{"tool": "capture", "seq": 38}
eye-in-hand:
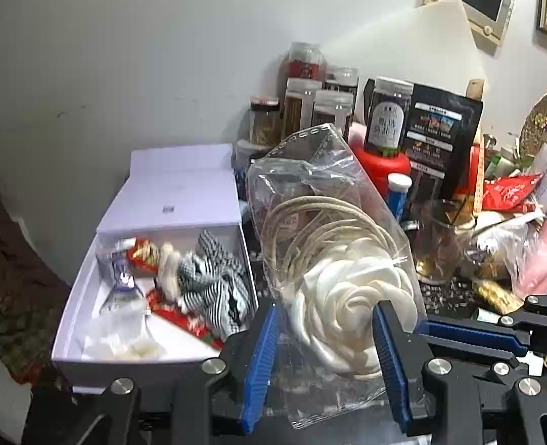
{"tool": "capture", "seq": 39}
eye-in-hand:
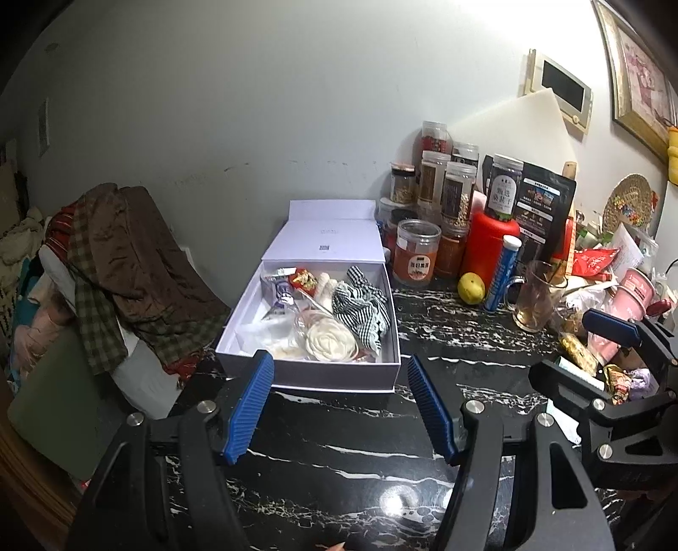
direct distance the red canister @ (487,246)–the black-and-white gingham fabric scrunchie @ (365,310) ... 0.267 metres
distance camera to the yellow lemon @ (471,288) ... 0.421 metres
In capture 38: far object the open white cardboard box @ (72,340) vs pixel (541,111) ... pixel (541,111)
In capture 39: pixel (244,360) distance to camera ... 0.288 metres
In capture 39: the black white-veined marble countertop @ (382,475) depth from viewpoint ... 0.219 metres
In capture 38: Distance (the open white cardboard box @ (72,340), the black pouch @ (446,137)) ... 0.594 metres
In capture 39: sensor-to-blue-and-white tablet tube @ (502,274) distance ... 0.379 metres
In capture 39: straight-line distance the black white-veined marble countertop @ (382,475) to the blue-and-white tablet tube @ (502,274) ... 0.359 metres
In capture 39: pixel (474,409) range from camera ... 0.070 metres
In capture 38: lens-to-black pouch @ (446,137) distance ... 0.435 metres
